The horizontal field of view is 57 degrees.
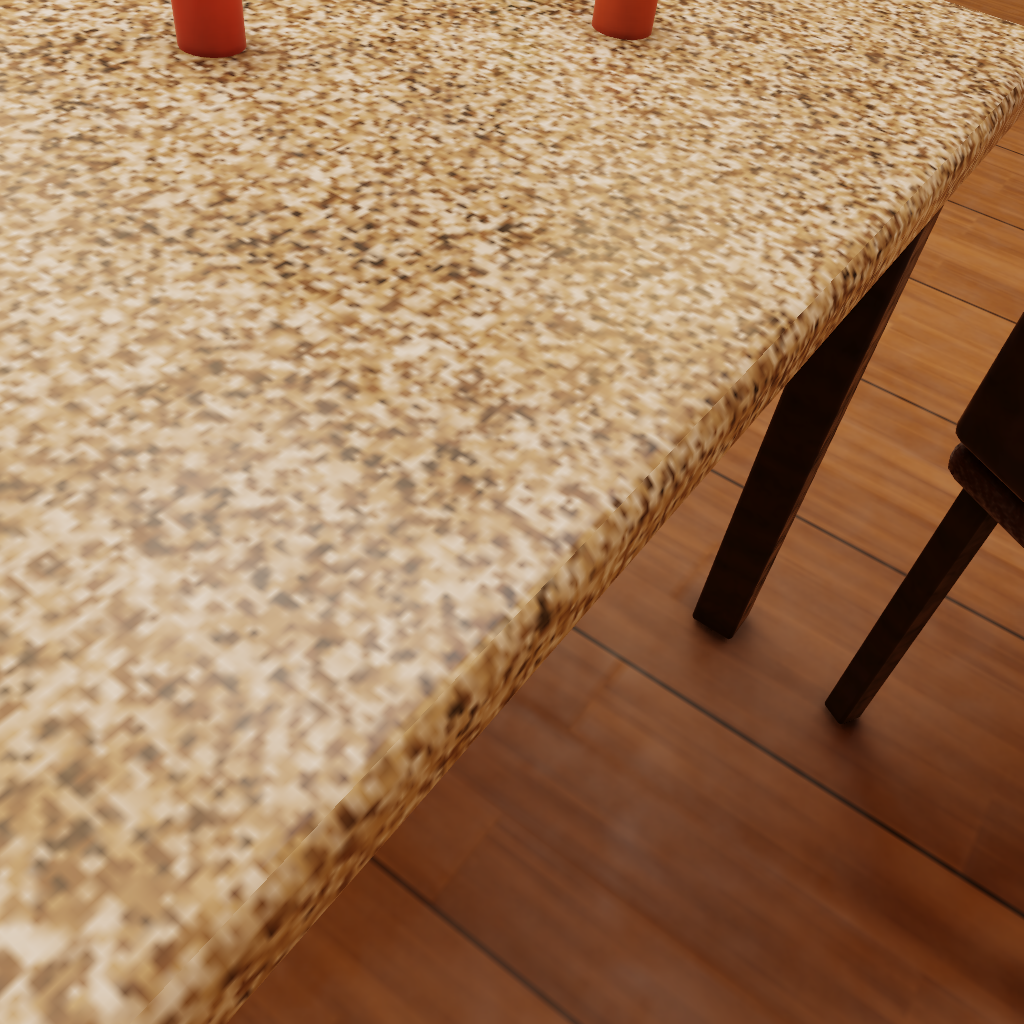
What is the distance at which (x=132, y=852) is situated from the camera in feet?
0.791

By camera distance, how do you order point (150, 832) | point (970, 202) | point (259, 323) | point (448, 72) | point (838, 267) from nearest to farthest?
point (150, 832) → point (259, 323) → point (838, 267) → point (448, 72) → point (970, 202)

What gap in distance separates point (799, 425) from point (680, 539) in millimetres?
398

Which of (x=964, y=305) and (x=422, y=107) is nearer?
(x=422, y=107)

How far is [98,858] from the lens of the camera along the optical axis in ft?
0.785

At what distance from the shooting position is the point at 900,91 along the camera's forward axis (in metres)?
0.630

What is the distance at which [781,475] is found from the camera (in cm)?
104.0

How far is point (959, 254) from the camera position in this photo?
2.001 metres

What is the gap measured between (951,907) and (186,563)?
1019 mm

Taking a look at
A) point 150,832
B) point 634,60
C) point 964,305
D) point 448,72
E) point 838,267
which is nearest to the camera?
point 150,832

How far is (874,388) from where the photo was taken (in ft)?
5.423

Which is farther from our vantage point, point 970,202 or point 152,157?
point 970,202

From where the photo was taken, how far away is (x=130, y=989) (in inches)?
8.68

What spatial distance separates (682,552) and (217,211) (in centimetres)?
99.6

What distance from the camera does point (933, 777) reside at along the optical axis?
1140 mm

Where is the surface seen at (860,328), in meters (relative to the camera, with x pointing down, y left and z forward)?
(-0.171, -0.326, 0.888)

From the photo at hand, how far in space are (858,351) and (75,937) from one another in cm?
84.2

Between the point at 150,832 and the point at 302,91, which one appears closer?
the point at 150,832

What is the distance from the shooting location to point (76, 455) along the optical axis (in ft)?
1.088

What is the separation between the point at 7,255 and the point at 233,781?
0.899 feet

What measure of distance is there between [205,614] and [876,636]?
93.5cm

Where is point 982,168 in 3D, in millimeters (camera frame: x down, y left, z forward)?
(-829, -1136, 2295)

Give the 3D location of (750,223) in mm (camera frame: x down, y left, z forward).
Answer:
(-149, -123, 491)
